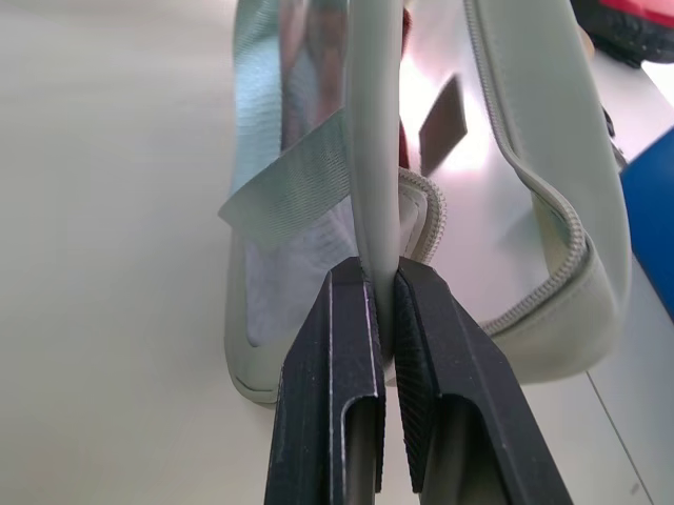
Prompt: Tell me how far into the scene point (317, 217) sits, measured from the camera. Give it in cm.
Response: 13.1

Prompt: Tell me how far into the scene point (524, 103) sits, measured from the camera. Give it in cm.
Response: 11.2

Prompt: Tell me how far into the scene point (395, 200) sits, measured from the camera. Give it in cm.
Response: 8.7

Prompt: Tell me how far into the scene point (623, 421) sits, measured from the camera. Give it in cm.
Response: 27.8

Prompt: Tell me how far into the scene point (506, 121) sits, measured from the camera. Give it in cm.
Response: 11.2

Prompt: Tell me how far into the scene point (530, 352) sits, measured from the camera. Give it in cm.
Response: 9.0

